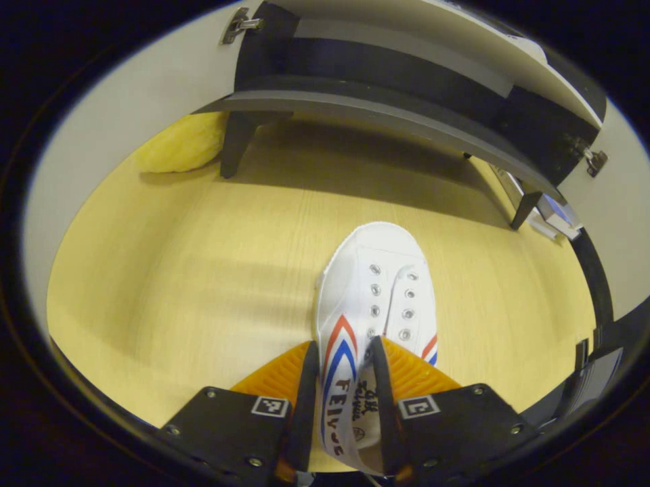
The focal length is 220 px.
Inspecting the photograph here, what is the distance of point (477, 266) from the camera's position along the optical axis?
21.8 cm

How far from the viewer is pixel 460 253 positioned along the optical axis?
226mm

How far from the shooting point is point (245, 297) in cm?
17.0

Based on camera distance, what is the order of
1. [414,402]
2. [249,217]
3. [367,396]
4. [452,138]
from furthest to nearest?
[249,217]
[452,138]
[367,396]
[414,402]

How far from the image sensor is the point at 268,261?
192mm

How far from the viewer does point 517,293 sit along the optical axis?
20.0cm

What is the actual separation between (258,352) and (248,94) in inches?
9.89

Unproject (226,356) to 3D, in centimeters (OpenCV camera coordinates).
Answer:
(-8.1, 10.0, 13.7)

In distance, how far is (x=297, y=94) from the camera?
0.494ft

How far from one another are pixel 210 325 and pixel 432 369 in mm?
166

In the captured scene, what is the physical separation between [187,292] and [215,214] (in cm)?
10.1

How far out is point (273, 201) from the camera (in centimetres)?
23.5

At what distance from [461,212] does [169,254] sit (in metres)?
0.380

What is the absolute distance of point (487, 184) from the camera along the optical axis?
1.140 feet

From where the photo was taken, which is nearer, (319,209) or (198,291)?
(198,291)

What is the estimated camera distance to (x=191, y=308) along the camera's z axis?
0.510 ft

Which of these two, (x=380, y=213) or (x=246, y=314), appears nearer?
(x=246, y=314)

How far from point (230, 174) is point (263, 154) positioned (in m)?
0.069

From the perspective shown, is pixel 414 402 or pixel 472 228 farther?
pixel 472 228

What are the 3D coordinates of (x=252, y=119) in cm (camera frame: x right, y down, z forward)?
(-8.0, -14.9, 18.6)

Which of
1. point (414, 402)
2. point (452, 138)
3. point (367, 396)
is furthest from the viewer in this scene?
point (452, 138)

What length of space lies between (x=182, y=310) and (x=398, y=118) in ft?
0.860

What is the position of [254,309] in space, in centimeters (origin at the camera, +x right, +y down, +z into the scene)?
(-6.0, 6.1, 16.5)
